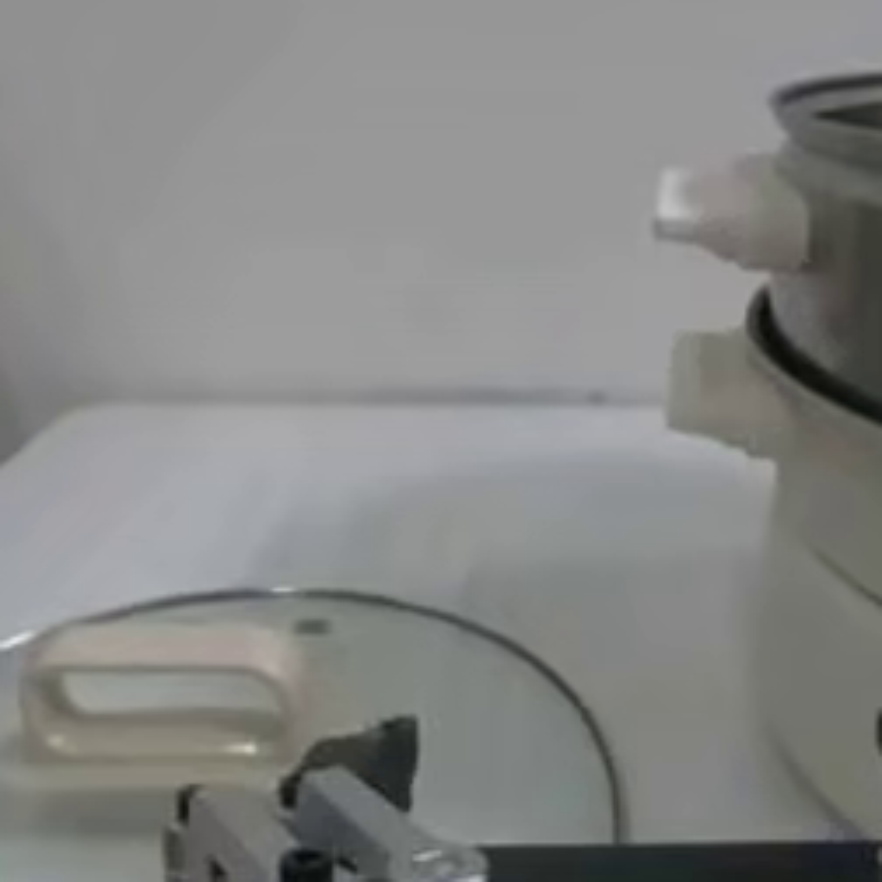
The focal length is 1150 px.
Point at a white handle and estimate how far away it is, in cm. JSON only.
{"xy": [117, 649], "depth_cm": 34.8}
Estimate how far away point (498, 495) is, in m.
0.61
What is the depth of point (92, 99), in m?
0.68
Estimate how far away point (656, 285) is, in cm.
71.4
